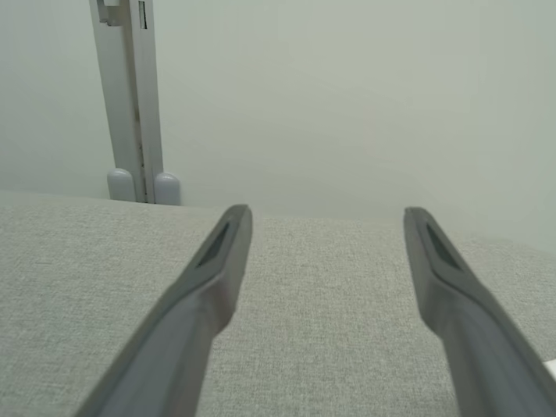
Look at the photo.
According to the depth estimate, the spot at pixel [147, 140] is sixty-two centimetres from the camera.
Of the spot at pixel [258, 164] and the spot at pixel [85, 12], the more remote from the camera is the spot at pixel [258, 164].
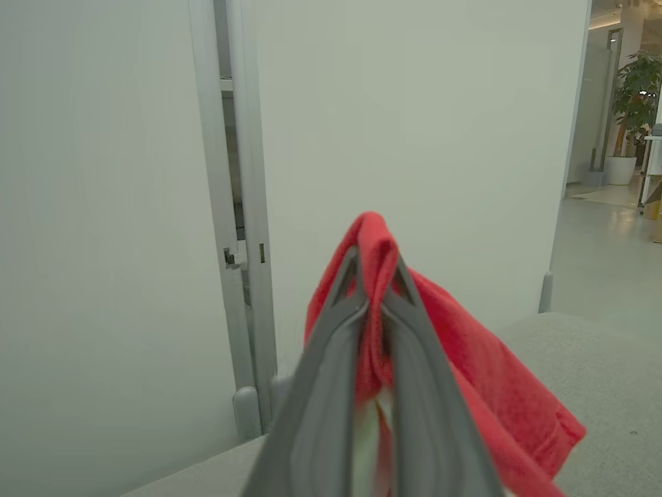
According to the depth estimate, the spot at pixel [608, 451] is thirty centimetres from the camera.
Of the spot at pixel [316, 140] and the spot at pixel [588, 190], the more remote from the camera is the spot at pixel [588, 190].
